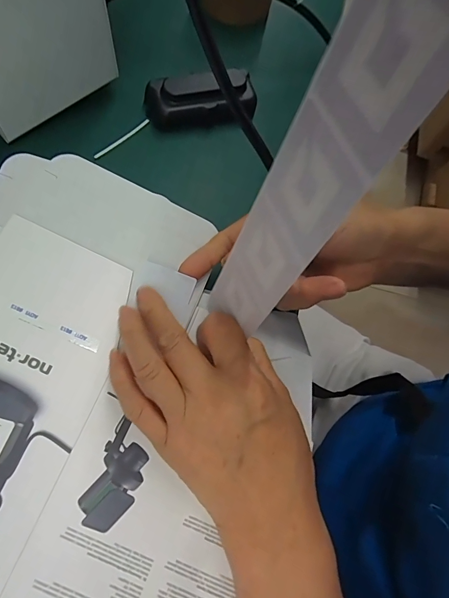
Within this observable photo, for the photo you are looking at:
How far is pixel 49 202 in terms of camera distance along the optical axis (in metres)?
0.245

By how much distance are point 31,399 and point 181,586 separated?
14.2 centimetres

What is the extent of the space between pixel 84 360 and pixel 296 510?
15.2 cm

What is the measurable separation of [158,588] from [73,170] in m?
0.286

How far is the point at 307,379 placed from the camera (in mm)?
259

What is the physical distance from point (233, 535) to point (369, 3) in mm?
222

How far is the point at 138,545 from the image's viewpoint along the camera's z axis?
0.639 ft

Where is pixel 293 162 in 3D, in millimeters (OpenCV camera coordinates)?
(23, -48, 138)

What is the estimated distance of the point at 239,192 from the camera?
0.362 meters

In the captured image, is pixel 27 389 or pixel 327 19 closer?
pixel 27 389

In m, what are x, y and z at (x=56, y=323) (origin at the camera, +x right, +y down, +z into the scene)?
(-0.113, 0.018, 0.220)

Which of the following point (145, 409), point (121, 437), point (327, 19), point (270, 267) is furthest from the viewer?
point (327, 19)

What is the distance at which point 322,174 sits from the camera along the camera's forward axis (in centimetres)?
12.5

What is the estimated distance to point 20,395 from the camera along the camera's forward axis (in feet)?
0.654

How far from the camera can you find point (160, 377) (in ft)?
0.603

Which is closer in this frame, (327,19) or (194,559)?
(194,559)

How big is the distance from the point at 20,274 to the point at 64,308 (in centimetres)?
3.8

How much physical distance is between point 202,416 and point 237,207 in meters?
0.240

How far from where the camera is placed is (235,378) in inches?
7.36

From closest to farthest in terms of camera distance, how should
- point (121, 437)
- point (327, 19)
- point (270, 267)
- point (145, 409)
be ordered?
1. point (270, 267)
2. point (145, 409)
3. point (121, 437)
4. point (327, 19)

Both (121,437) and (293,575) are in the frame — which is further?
(121,437)

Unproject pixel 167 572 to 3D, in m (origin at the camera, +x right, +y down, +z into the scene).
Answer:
(-0.036, 0.162, 0.194)

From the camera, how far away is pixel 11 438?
19.0 cm
